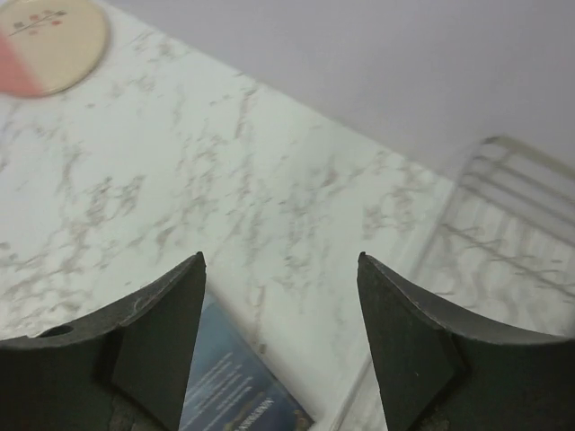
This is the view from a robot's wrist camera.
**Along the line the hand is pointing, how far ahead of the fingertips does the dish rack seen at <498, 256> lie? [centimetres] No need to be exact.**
Only counting the approach direction, the dish rack seen at <498, 256> is forward of the fingertip plane by 17cm.

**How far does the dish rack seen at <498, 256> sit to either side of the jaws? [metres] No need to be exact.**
The horizontal offset in the image from the tool tip to the dish rack seen at <498, 256> is 0.27m to the right.

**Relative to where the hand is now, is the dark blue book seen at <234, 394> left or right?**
Aligning the TCP with the dark blue book seen at <234, 394> requires a shift to the left.

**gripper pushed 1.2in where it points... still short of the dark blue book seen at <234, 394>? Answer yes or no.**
No.

